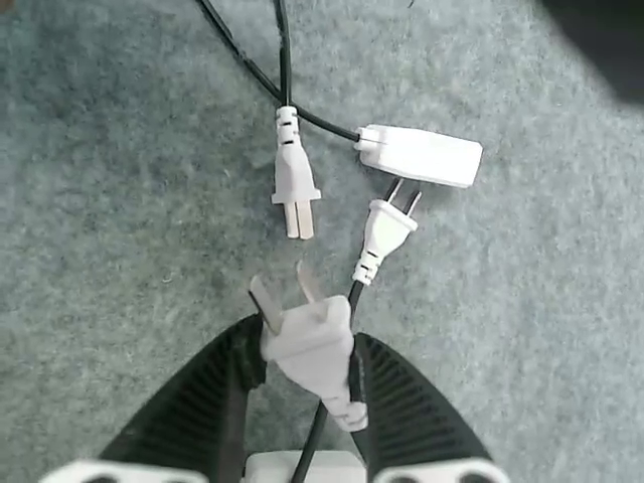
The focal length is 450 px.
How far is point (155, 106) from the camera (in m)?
0.161
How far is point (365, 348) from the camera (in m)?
0.114
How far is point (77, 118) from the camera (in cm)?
15.1
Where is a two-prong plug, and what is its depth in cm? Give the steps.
Location: (389, 225)
Endpoints: (367, 219), (399, 246)
Size in the image = √((399 − 367)² + (246 − 219)²) = 42 px
Physical size ≈ 1.9 cm
Depth = focal length × physical size ÷ size in the image = 450 × 1.9 ÷ 42 = 20.4 cm
